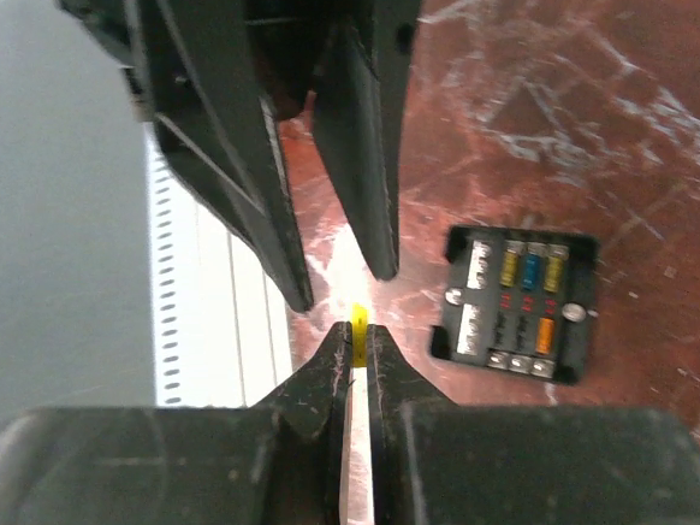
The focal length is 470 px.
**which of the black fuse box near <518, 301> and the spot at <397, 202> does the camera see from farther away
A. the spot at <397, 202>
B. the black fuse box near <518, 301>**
B.

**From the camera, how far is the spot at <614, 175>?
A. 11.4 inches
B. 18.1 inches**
A.

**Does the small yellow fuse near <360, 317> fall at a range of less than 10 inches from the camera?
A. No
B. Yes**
B.

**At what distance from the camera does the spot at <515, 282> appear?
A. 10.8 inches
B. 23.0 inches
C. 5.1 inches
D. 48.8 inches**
A.

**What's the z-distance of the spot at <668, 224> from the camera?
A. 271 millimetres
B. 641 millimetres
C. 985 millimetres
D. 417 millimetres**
A.

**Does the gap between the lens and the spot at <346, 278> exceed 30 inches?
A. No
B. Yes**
A.

